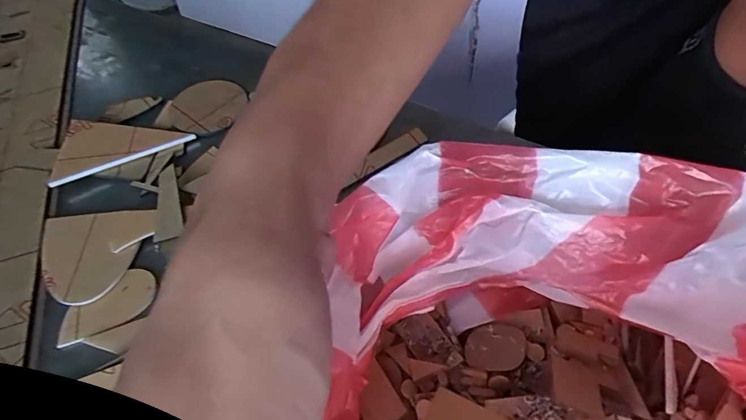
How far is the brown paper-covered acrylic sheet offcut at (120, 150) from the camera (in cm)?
38.8
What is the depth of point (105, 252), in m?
0.323
